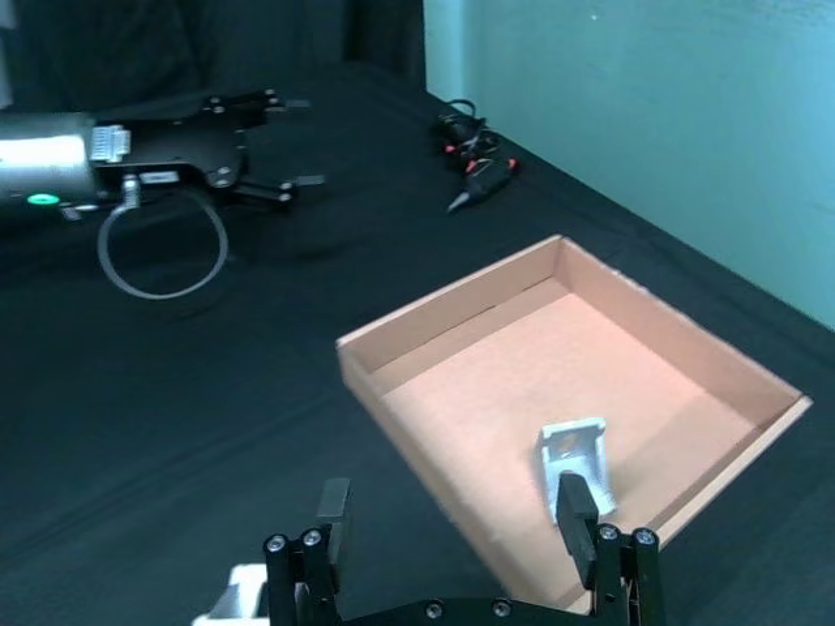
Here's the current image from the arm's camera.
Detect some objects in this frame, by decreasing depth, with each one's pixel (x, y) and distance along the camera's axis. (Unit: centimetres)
black soldering iron: [484, 176], 51.2 cm
cardboard box: [465, 378], 35.4 cm
silver metal bracket: [578, 447], 29.1 cm

